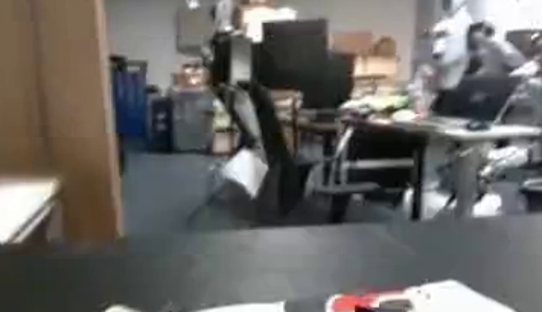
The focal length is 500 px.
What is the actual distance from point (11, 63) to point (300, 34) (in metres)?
1.45

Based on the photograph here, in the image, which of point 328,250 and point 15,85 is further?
point 15,85

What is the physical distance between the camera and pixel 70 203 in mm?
1236

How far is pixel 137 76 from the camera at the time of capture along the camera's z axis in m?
6.94

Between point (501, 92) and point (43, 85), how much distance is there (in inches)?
63.61

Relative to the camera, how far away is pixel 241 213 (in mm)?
3747

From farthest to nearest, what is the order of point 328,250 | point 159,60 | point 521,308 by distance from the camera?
point 159,60 → point 328,250 → point 521,308

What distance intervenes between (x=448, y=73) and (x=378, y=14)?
12.936 feet

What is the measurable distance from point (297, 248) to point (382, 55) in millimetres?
6453

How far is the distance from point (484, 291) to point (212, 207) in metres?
3.51

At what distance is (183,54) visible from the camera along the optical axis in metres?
6.92

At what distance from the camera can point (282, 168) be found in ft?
5.80

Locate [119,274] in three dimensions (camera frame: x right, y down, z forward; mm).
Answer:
(-169, 132, 543)

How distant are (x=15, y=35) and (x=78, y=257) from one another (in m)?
0.98

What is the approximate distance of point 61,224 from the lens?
1205mm

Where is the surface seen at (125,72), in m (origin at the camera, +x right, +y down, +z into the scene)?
(-2.016, -1.147, 6.941)

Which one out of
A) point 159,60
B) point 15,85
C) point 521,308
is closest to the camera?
point 521,308

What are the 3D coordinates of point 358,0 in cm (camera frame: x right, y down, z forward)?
(111.2, -198.3, 672.3)

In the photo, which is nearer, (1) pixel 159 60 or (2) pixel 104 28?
(2) pixel 104 28

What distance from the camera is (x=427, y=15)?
21.892 ft

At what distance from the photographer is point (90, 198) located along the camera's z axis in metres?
1.15

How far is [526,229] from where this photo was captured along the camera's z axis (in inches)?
26.66

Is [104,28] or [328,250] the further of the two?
[104,28]
